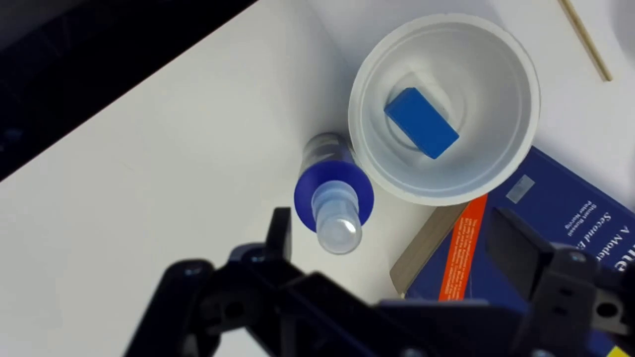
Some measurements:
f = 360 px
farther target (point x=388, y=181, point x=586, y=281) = Point x=388, y=181.
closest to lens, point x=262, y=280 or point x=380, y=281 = Point x=262, y=280.
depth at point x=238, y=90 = 35.8 centimetres.
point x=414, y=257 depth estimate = 37.7 centimetres.
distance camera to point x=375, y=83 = 33.9 centimetres.
